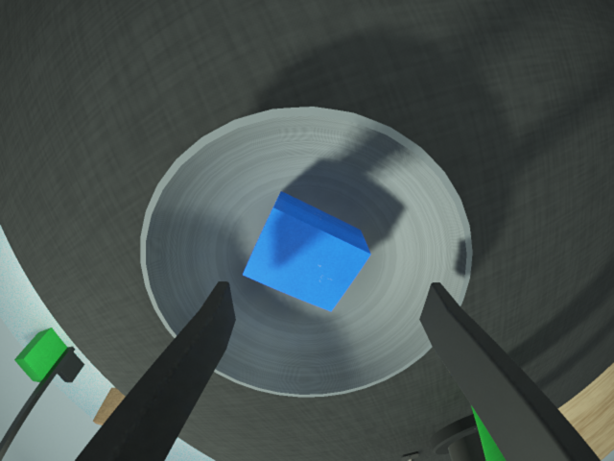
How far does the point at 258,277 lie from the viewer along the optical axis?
11.0 centimetres

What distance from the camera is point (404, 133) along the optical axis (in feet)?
0.373

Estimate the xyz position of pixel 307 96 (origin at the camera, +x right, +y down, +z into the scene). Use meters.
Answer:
(0.000, -0.060, 0.108)

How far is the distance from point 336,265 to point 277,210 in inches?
1.29

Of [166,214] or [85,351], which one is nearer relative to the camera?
[166,214]

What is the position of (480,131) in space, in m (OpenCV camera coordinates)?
(0.090, -0.051, 0.110)

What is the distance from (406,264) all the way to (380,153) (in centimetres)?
6.2

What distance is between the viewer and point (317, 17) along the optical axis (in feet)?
0.306

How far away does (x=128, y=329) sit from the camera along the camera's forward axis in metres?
0.170

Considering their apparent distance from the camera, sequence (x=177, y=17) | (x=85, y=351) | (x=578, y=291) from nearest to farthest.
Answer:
1. (x=177, y=17)
2. (x=578, y=291)
3. (x=85, y=351)

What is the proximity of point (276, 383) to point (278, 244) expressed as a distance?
9.2 cm

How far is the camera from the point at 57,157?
116mm

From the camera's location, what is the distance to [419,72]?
10.2cm

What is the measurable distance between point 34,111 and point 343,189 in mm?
221

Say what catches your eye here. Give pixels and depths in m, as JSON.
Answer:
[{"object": "key", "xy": [410, 456], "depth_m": 0.264}, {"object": "bowl", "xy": [339, 181], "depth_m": 0.116}, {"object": "block", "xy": [307, 253], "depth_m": 0.105}]

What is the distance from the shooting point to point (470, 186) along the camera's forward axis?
12.2 centimetres

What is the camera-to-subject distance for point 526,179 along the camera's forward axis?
119mm

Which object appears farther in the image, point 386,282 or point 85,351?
point 85,351
